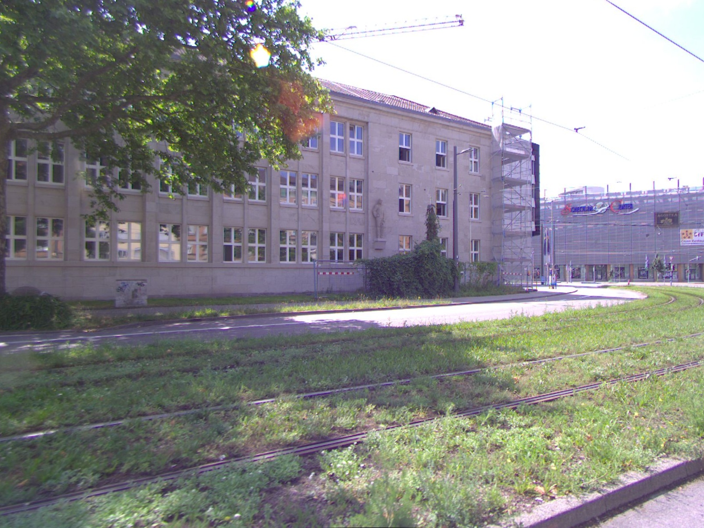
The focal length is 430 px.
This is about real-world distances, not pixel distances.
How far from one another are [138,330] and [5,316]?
4016 millimetres

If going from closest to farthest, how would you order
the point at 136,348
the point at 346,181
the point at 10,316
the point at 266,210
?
the point at 136,348
the point at 10,316
the point at 266,210
the point at 346,181

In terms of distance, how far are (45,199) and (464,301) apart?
20784mm

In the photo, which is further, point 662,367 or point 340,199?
point 340,199

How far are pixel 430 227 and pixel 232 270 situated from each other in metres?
12.3

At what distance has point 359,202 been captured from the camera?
31116mm

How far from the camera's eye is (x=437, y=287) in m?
25.2

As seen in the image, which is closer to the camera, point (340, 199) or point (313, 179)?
point (313, 179)

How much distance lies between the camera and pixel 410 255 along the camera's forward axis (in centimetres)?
2439

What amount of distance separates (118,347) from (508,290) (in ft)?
87.6

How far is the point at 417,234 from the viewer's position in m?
30.9

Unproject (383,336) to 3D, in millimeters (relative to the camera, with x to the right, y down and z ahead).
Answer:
(675, 1461, 9063)

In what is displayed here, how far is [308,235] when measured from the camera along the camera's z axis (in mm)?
27603

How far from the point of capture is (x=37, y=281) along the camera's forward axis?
20.9 m

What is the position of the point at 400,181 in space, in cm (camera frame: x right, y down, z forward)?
(345, -560, 3047)

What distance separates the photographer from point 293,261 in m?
26.5

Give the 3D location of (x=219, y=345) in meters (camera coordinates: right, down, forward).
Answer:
(-2.45, 1.46, 8.23)

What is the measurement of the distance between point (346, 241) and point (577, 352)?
2208 cm

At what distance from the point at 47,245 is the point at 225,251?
10919 millimetres

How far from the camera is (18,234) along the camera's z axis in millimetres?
21024

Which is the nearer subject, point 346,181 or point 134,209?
point 134,209

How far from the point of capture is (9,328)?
476 inches

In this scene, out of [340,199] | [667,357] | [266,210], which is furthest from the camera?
[340,199]
